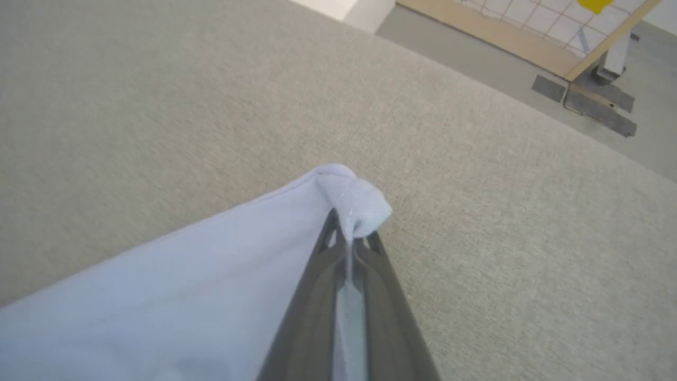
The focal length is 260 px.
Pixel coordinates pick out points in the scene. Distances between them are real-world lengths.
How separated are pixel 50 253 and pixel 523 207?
32.8 centimetres

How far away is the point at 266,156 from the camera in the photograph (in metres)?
0.185

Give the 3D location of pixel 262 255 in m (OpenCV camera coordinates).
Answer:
(-0.048, 0.042, 0.164)

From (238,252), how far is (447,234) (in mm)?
133

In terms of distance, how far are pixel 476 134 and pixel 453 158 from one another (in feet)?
0.095

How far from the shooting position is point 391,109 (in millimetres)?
198

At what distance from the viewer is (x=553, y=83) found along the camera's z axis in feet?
1.949

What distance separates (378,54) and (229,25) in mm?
134

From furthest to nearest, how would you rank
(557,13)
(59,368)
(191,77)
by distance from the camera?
(557,13), (191,77), (59,368)

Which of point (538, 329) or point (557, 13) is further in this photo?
point (557, 13)

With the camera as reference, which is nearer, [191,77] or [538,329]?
[538,329]

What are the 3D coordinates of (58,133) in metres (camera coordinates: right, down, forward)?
(-0.225, -0.044, 0.198)

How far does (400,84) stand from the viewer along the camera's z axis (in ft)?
0.677

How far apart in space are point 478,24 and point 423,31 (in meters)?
0.128

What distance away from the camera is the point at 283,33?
224 millimetres

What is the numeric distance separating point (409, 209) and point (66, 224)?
240 mm

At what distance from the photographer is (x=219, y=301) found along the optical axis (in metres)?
0.155

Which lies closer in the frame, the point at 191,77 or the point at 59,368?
the point at 59,368

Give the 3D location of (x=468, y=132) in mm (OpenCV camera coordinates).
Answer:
(96, -41, 192)

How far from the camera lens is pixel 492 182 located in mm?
179

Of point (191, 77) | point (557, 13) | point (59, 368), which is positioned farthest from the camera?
point (557, 13)

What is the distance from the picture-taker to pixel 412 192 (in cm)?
17.5

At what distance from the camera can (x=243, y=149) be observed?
18.7 cm
